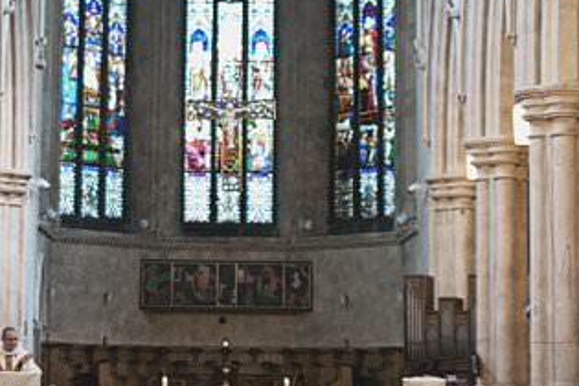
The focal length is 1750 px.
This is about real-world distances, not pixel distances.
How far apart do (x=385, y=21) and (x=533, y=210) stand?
16.1 metres

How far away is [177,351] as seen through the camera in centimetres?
3511

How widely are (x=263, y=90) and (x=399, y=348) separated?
21.5 feet

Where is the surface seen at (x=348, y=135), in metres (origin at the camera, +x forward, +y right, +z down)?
(36.37, 1.22, -1.20)

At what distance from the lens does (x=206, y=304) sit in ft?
116

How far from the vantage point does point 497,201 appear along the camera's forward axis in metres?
24.4

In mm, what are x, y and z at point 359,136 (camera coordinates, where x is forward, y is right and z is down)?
(36125, 1437, -1155)

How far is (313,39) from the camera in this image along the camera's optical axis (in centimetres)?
3681

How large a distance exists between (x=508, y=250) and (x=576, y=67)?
4.62 m

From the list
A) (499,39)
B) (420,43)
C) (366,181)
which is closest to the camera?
(499,39)

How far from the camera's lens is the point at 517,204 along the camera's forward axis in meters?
24.3

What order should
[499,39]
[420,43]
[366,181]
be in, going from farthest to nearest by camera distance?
[366,181], [420,43], [499,39]

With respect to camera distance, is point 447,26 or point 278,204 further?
point 278,204

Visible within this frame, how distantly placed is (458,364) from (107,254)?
37.5 feet

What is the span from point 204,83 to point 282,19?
2.14m

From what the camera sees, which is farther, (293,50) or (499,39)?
(293,50)

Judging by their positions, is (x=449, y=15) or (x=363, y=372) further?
(x=363, y=372)

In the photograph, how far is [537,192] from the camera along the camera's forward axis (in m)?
20.0

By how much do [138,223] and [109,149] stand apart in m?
1.65

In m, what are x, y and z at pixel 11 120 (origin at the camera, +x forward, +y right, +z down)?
(28.34, -4.51, -1.18)

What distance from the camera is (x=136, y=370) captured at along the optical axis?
3485 cm

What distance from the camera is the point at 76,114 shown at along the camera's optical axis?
117 ft

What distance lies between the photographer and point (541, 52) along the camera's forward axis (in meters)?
20.3
